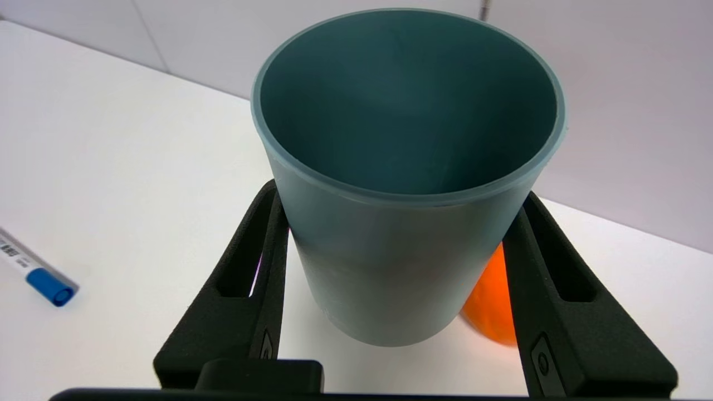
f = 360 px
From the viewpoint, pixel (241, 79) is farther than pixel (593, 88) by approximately 0.18 metres.
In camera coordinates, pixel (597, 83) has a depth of 0.27 metres.
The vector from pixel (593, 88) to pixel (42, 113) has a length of 0.62 metres.
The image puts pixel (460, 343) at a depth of 0.28 metres.
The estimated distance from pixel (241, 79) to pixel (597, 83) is 0.38 metres.
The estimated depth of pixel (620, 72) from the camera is 0.25 metres.
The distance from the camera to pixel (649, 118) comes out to 0.27 metres.
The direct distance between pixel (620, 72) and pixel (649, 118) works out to 0.05 metres.
